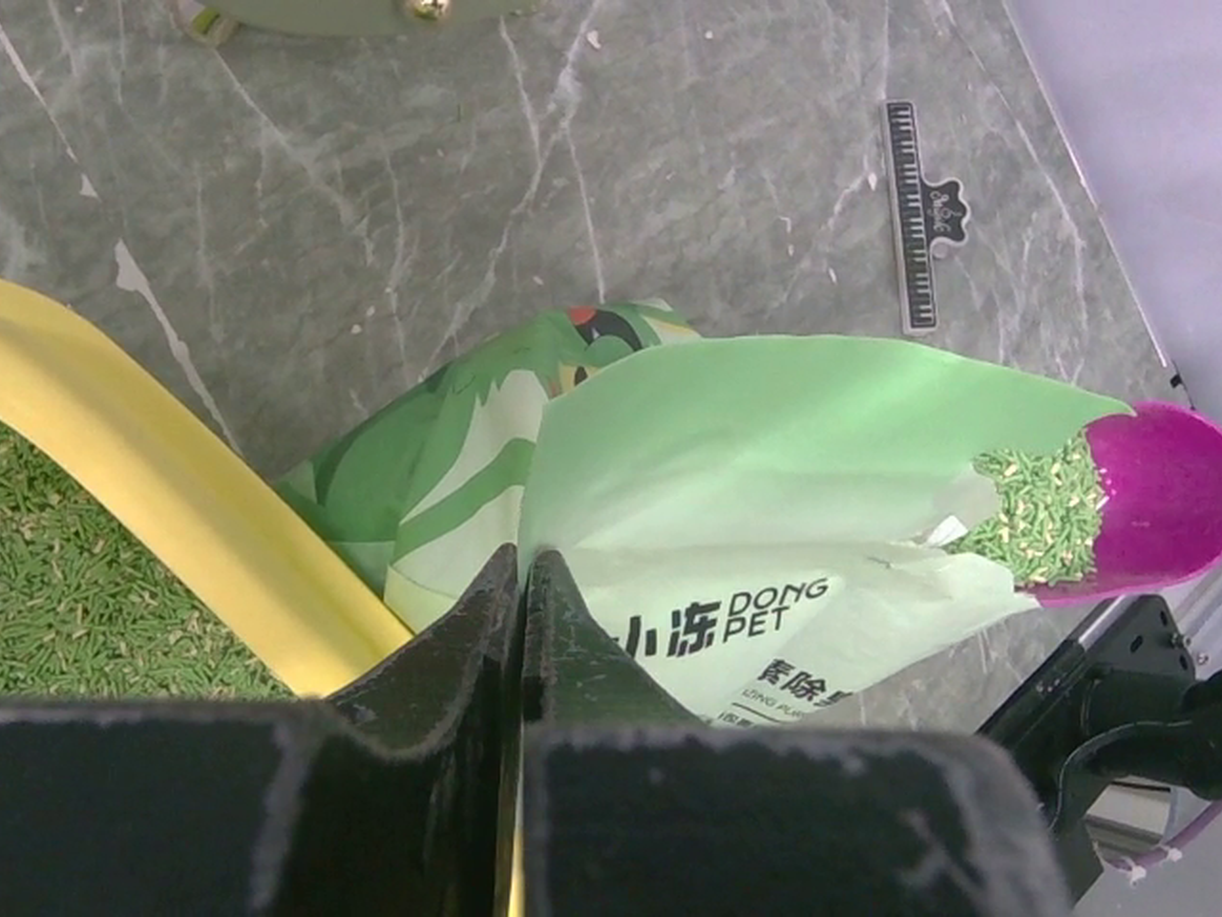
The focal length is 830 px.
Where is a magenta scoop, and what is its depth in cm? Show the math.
Location: (1194, 486)
Edge pixels: (1134, 414), (1208, 568)
Apparent size = √((1208 - 1134)² + (568 - 414)²) = 171 px
Physical size ≈ 5.3 cm
Distance = focal length × physical size / apparent size = 830 × 5.3 / 171 = 25.7 cm
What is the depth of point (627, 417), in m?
0.146
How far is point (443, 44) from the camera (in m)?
0.400
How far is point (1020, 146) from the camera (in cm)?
57.1
